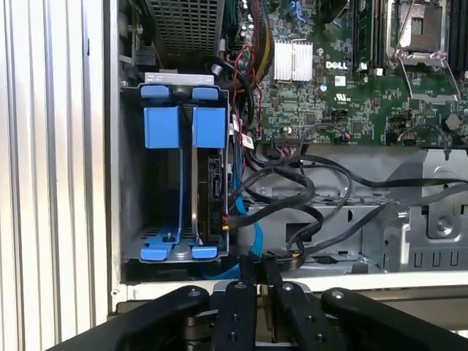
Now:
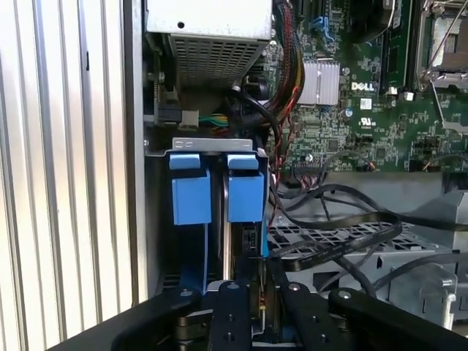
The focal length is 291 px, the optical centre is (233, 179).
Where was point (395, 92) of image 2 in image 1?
[365, 67]
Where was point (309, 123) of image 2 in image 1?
[287, 98]
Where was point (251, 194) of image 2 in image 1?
[213, 123]
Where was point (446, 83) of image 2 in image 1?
[415, 61]
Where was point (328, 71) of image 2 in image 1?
[302, 50]
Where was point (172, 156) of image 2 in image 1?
[143, 87]
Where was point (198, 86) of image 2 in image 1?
[183, 62]
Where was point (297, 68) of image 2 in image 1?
[266, 38]
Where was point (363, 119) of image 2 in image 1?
[338, 95]
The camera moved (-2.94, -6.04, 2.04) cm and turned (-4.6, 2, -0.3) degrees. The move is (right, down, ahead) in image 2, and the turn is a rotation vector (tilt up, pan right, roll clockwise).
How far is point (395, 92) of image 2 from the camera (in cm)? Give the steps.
In image 1: (365, 67)
Lens distortion: small
With the camera's turn undone = (365, 67) rotated by (4.6, -2, 0.3) degrees = (358, 42)
Parallax in y = 42 - 92 = -50 px
Pixels from centre = 42 - 179 = -137 px
Depth = (focal length * move down - pixels from centre * move ahead) / parallax = (291 * (-6.04) - (-137) * 2.04) / (-50) = (-1757.64 - (-279.48)) / (-50) = -1478.16 / (-50) = 29.6 cm
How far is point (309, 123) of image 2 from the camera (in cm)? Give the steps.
In image 1: (287, 98)
Lens distortion: small
With the camera's turn undone = (287, 98) rotated by (4.6, -2, 0.3) degrees = (278, 73)
Parallax in y = 73 - 123 = -50 px
Pixels from centre = 73 - 179 = -106 px
Depth = (focal length * move down - pixels from centre * move ahead) / parallax = (291 * (-6.04) - (-106) * 2.04) / (-50) = (-1757.64 - (-216.24)) / (-50) = -1541.4 / (-50) = 30.8 cm
